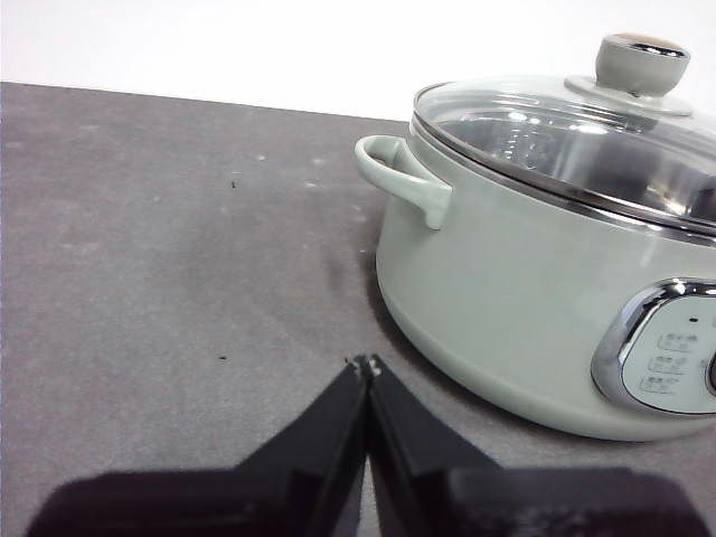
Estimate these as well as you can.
depth of the spot at pixel (297, 252) relative to the pot seen at (526, 303), how much more
I need it in centimeters. A rough figure will do. 17 cm.
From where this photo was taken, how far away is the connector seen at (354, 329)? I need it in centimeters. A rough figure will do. Not in this picture.
